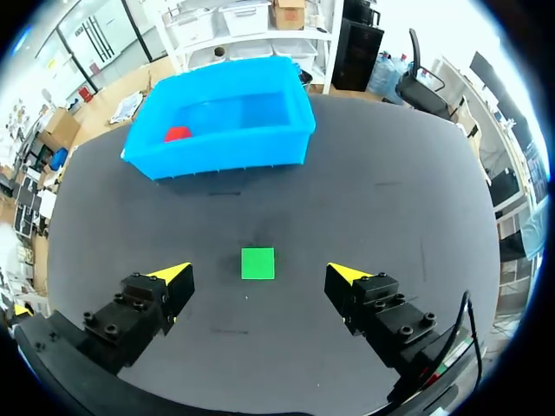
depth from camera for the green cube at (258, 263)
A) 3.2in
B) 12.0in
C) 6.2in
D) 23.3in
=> C
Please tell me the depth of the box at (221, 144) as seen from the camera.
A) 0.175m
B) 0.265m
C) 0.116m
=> A
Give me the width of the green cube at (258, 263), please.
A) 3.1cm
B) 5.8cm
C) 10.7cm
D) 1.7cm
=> A
